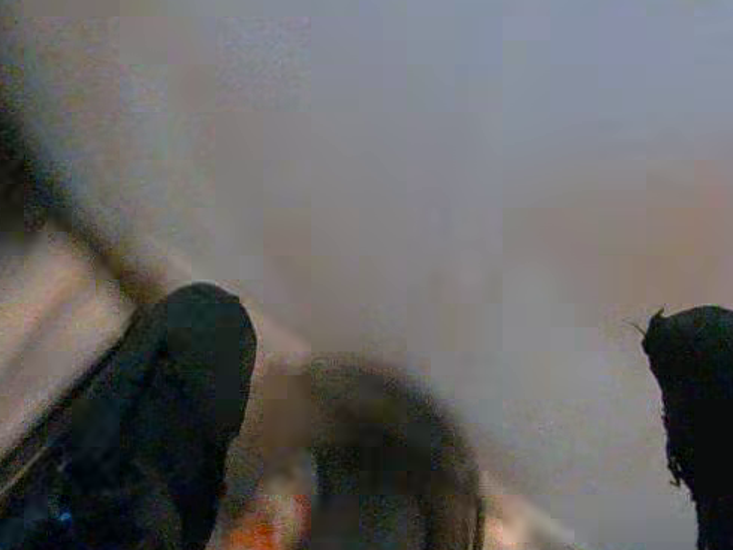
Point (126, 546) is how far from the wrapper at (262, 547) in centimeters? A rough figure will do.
About 55 centimeters.
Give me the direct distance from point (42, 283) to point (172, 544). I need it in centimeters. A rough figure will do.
About 89 centimeters.
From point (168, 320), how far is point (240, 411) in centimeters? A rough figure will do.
About 2 centimeters.
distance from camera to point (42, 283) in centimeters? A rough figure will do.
About 85 centimeters.
